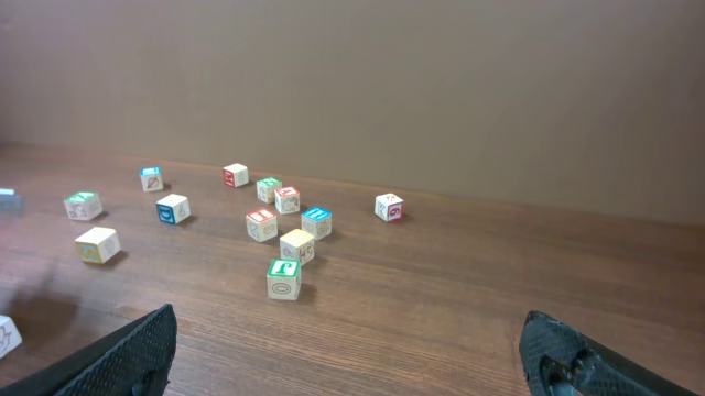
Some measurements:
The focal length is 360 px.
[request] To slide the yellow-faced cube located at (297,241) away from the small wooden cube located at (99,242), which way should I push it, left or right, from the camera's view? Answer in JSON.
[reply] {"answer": "right"}
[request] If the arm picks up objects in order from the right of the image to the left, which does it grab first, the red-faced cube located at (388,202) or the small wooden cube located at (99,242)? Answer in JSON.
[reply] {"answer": "the red-faced cube"}
